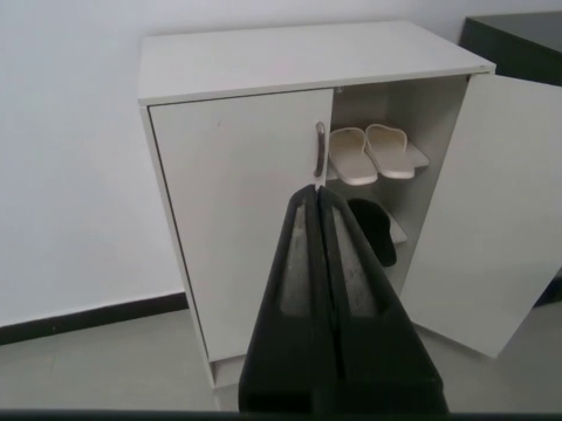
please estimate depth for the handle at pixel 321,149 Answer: Its depth is about 555mm.
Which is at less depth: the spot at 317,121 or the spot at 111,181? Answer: The spot at 317,121 is the nearer one.
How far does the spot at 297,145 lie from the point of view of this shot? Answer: 548mm from the camera.
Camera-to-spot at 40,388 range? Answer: The camera is 948mm from the spot at 40,388.
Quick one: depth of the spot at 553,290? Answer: The spot at 553,290 sits about 1134mm away.
